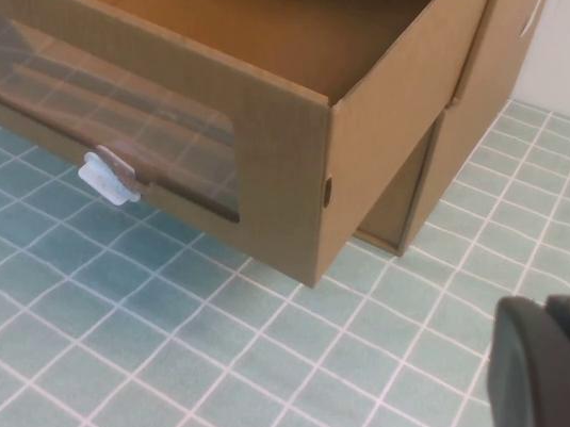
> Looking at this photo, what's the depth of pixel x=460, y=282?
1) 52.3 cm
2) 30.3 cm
1)
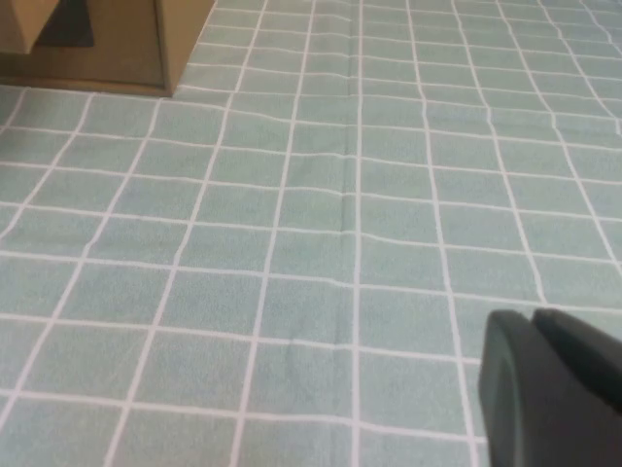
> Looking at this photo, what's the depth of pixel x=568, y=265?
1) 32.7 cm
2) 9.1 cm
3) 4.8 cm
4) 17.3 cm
1)
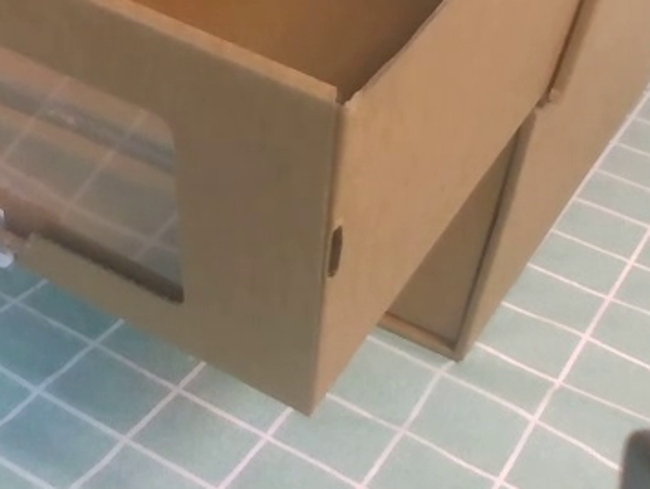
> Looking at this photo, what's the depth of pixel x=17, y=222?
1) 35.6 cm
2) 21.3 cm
1)
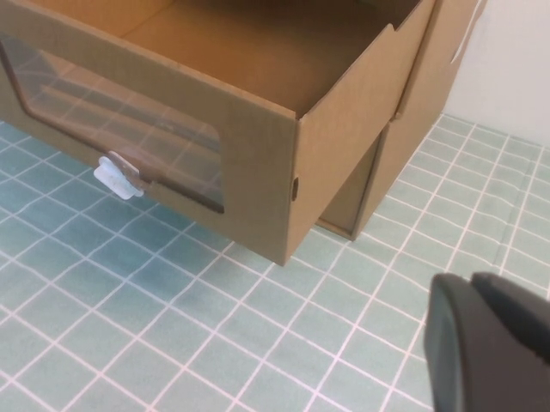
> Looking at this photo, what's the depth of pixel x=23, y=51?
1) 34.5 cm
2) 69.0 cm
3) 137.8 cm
1)
